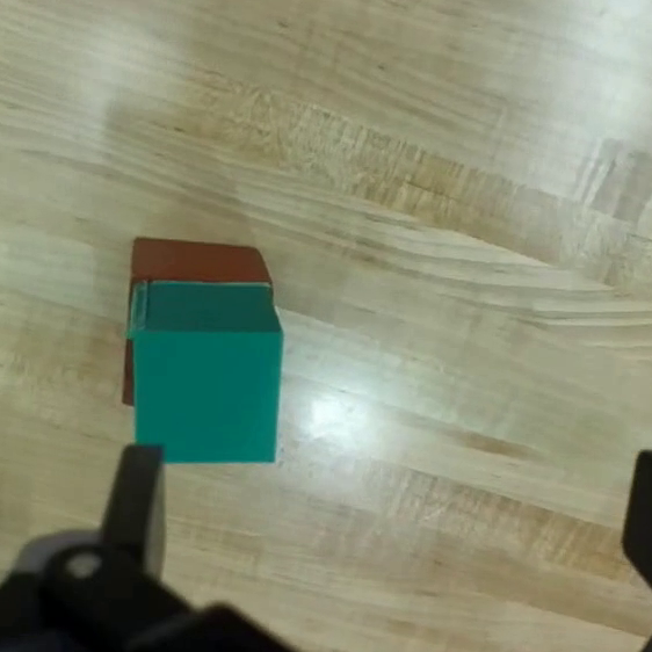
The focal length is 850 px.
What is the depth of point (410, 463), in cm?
38.1
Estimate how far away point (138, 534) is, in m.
0.123
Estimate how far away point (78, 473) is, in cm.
37.1
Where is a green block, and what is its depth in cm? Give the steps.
Position in the image: (202, 325)
Opposite edges: (135, 372), (280, 372)
Apparent span = 280 - 135 = 145 px
Physical span ≈ 4.2 cm
Distance from the camera = focal length * physical span / apparent span = 850 * 4.2 / 145 = 24.6 cm
